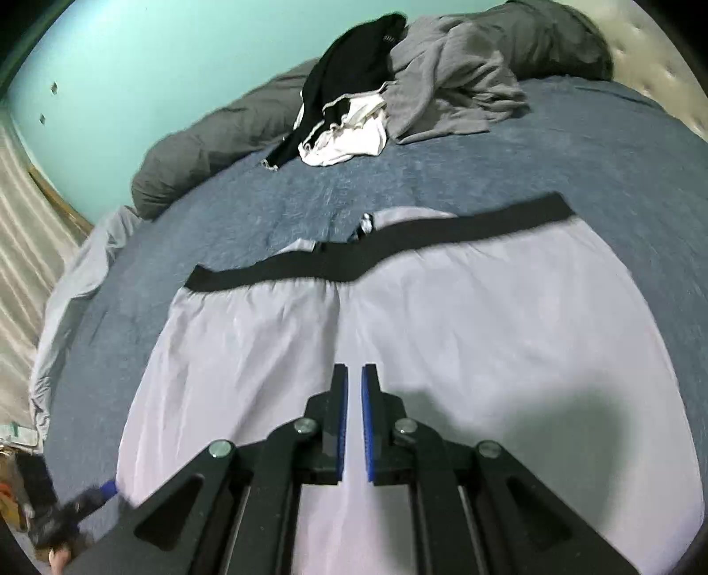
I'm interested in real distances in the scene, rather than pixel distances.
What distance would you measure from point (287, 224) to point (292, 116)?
0.45m

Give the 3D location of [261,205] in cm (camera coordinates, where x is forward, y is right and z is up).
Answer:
(45.1, -16.6, 17.7)

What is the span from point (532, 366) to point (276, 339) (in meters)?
0.19

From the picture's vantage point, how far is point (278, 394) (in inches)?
7.29

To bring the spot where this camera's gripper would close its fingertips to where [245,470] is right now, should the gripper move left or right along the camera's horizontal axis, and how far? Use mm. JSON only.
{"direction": "left", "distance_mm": 32}

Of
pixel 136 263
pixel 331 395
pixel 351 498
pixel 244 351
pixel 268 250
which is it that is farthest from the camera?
pixel 136 263

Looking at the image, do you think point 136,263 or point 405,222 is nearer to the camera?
point 405,222

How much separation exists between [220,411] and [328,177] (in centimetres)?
38.0

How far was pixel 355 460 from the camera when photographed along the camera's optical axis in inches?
5.76

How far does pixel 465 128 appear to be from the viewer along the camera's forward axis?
35.5 centimetres

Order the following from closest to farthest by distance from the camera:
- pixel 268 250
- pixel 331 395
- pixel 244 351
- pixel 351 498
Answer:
pixel 331 395 < pixel 351 498 < pixel 244 351 < pixel 268 250

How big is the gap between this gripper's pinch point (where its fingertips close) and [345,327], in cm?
8.2

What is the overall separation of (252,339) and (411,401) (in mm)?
140

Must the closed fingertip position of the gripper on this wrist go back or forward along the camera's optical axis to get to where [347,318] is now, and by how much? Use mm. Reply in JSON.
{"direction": "forward", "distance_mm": 85}

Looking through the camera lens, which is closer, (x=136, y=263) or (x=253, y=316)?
(x=253, y=316)

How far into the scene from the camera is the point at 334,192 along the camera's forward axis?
1.241 ft

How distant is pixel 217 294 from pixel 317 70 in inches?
20.66

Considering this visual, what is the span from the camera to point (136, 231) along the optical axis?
878 millimetres

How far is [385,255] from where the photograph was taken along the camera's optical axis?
0.740 feet

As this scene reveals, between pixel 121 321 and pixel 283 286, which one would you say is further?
pixel 121 321

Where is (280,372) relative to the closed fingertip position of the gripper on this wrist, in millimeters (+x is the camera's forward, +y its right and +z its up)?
(65, -56, -16)

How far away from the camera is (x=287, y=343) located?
0.20 meters

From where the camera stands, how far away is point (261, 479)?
0.179 ft

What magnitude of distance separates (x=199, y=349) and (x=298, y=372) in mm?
119

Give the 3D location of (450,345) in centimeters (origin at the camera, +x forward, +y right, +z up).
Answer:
(17.0, 6.4, -2.8)

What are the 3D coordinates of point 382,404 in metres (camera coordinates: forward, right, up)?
(0.090, 0.010, -0.035)

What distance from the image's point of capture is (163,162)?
0.66 metres
